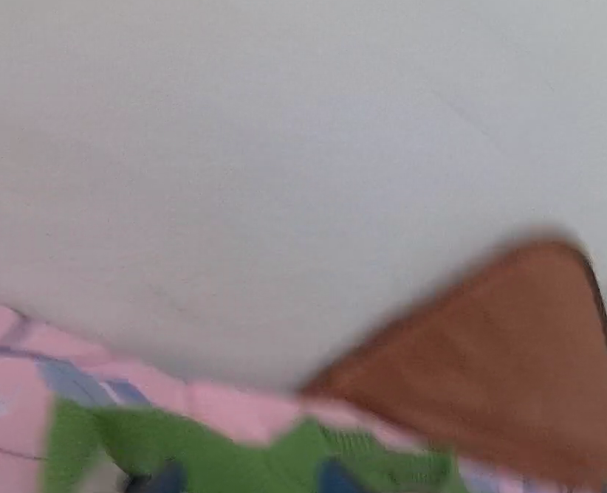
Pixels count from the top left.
> is the point at (576, 234) more distant from the lens than the point at (219, 164)
Yes or no?
Yes.
> How far from the camera would you say the point at (12, 331) is in inches? No need to be exact.
9 inches from the camera.
> Guess how far the point at (538, 201) is from the lens. Measure in inches. No need to be exact.
11 inches from the camera.
> Say the depth of the point at (453, 28). Measure in inches. No need to be exact.
I'd estimate 9 inches.
> How much distance separates the camera from the point at (516, 424) in inches? No need to be exact.
13 inches or so.
> In this picture, how far from the camera is the point at (167, 149) in inches? No need to be exact.
It's 9 inches away.
